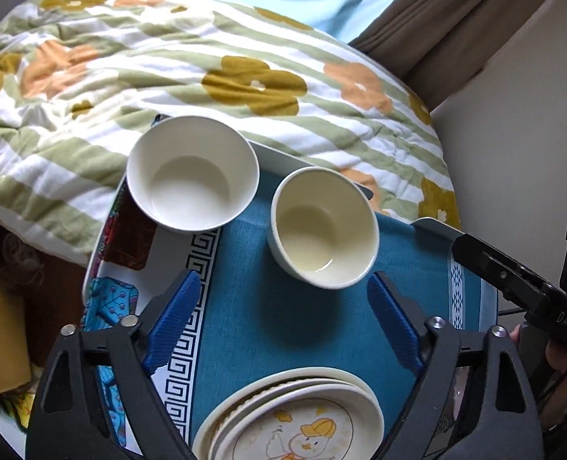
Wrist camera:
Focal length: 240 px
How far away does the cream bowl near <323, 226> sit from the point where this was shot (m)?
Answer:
0.262 m
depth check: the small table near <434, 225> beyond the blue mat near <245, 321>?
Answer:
Yep
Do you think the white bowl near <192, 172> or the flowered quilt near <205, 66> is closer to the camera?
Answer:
The white bowl
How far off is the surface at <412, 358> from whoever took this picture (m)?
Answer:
0.065 m
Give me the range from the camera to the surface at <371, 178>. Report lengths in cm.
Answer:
60.6 cm
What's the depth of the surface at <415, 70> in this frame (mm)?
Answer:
933 mm
